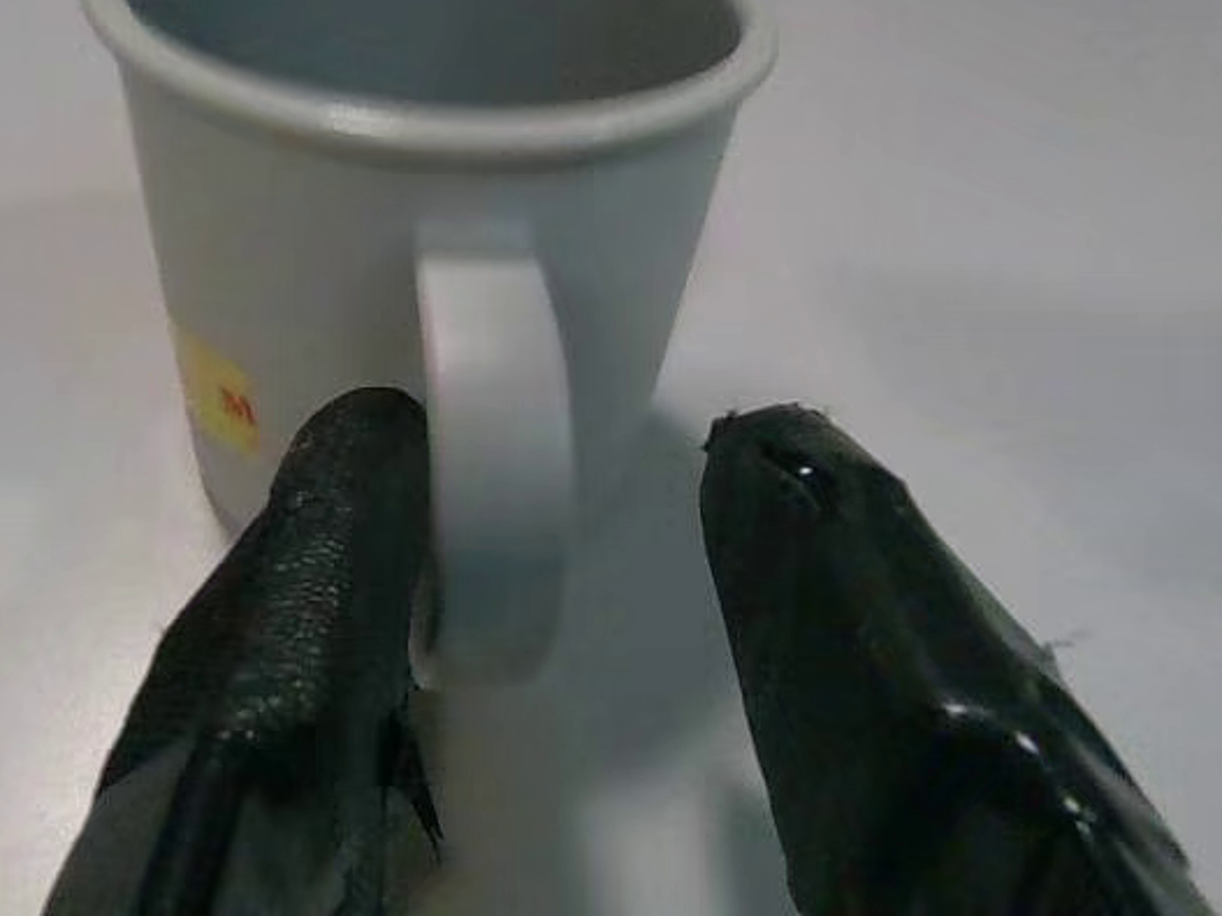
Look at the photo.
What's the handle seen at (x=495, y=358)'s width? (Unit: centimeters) 1.2
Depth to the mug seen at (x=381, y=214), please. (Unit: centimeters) 9.7
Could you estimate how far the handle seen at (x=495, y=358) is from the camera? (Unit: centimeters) 8.8
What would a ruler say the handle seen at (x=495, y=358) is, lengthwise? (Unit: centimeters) 4.7
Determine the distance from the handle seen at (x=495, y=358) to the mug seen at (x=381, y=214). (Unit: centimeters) 2.1
